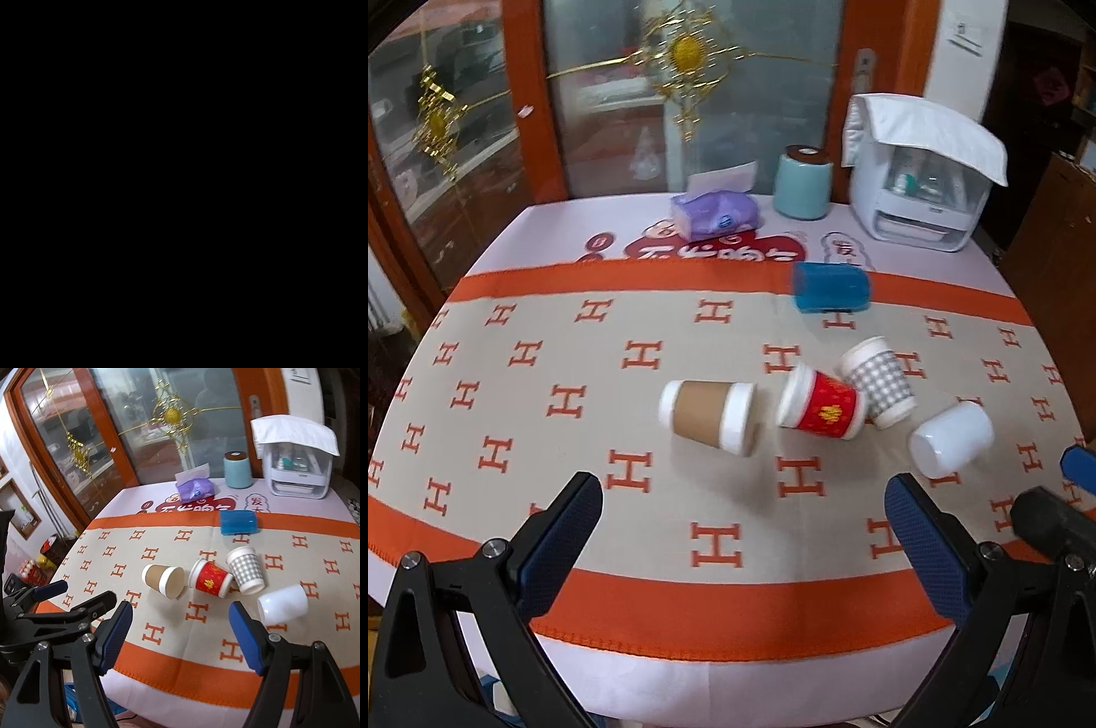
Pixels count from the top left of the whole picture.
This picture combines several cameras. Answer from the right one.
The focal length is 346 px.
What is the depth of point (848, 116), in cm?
50.5
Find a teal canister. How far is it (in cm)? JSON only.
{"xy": [802, 182], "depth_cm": 55.2}
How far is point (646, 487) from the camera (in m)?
0.320
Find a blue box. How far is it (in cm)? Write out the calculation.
Location: (831, 287)
Opposite edges: (831, 262), (831, 313)
Span in the image = 313 − 262 = 51 px
Real span ≈ 6.9 cm
Depth = focal length × real span ÷ span in the image = 346 × 6.9 ÷ 51 = 46.8 cm
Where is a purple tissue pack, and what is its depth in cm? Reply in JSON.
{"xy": [715, 214], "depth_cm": 53.2}
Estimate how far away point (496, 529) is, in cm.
27.3
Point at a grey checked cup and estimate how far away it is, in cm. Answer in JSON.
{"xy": [880, 383], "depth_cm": 33.8}
